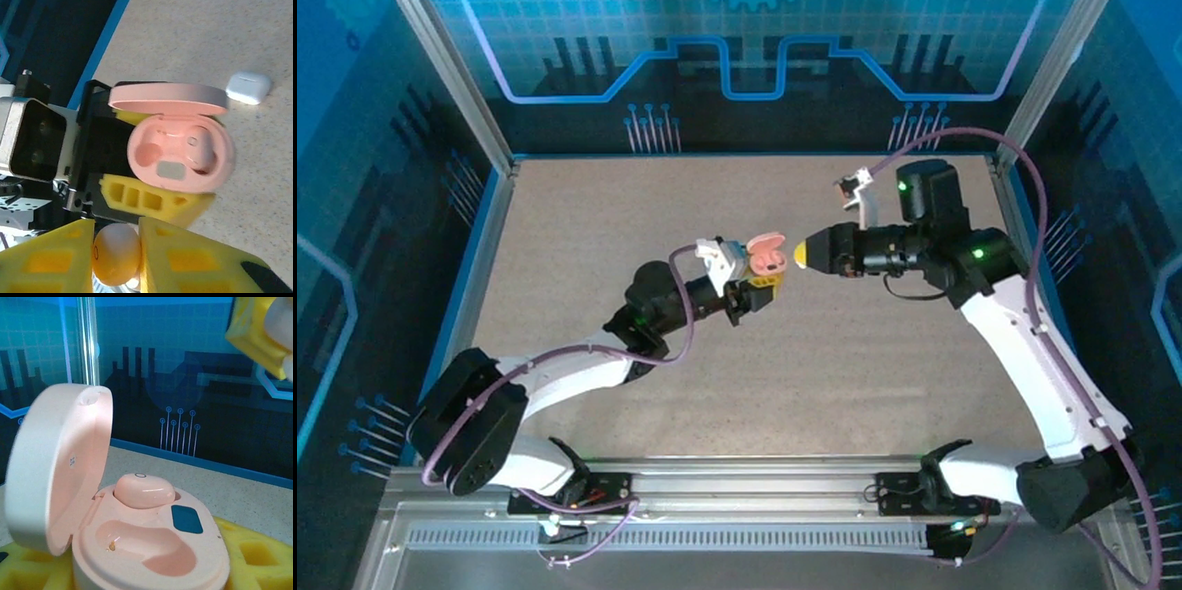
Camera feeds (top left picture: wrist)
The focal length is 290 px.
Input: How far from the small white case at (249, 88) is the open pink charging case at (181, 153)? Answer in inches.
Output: About 12.2 in, straight-line.
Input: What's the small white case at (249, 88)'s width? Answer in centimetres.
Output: About 5.8 cm across.
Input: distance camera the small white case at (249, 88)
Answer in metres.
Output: 0.404 m or so.
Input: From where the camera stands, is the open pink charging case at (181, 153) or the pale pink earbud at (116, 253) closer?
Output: The pale pink earbud is closer.
